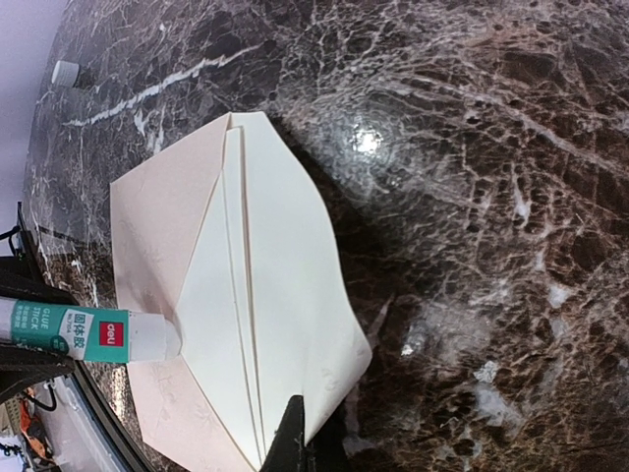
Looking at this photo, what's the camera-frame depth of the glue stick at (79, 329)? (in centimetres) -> 10.9 centimeters.
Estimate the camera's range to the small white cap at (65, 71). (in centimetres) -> 23.6 centimeters.
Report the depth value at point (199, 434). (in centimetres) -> 13.1 centimeters.
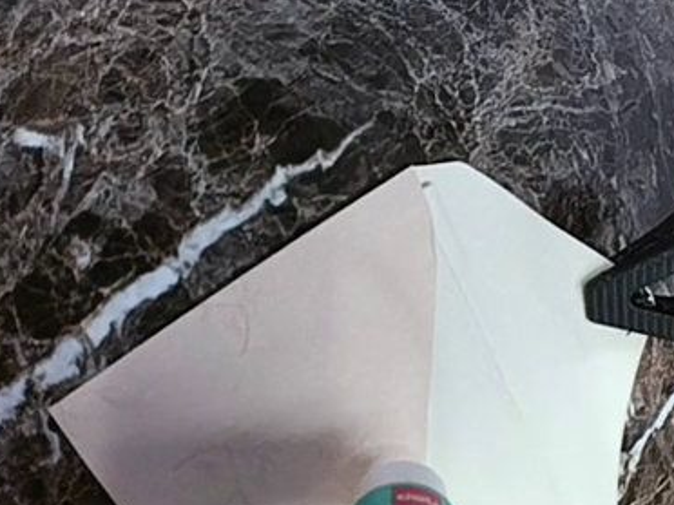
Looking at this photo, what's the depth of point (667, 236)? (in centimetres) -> 18.5 centimeters.
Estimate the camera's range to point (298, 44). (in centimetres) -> 15.7 centimeters.
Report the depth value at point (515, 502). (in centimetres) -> 17.6 centimeters.
